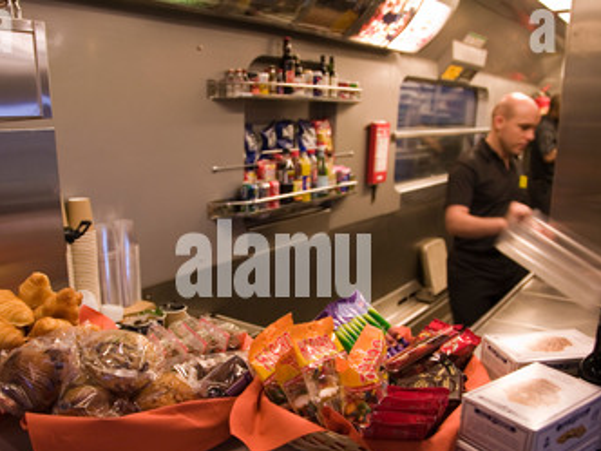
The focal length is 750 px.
Where along the depth axis is the cardboard box at 531,415, counting from the camera? Reply in plain English. The depth is 90.1 cm.
How far is the snack packet at 362,375 from the cardboard box at 531,415? Reply in plain English. Roughly 21.2 cm.
